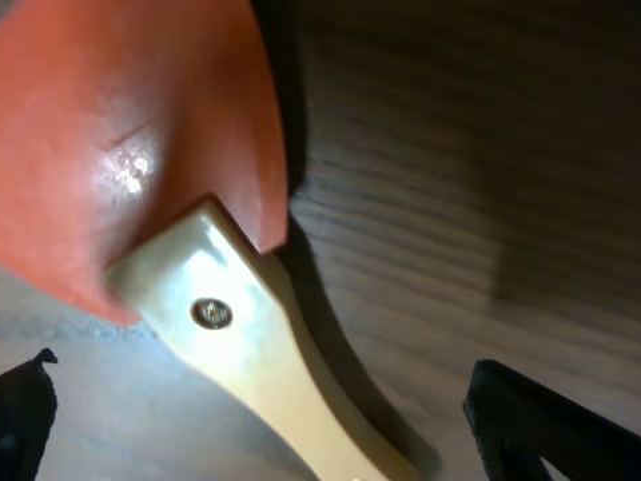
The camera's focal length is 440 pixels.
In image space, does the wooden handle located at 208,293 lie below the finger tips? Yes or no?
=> no
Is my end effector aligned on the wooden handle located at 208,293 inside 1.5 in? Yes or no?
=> yes
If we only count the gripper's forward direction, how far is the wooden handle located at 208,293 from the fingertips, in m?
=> around 0.018 m
